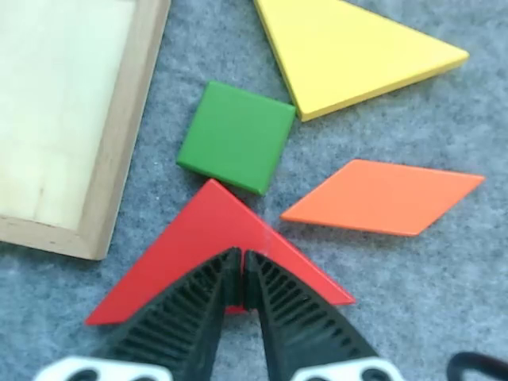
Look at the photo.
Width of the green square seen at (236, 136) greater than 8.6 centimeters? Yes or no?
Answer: no
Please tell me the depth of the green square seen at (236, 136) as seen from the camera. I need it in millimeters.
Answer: 133 millimeters
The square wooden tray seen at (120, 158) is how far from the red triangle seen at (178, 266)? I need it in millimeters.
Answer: 45 millimeters
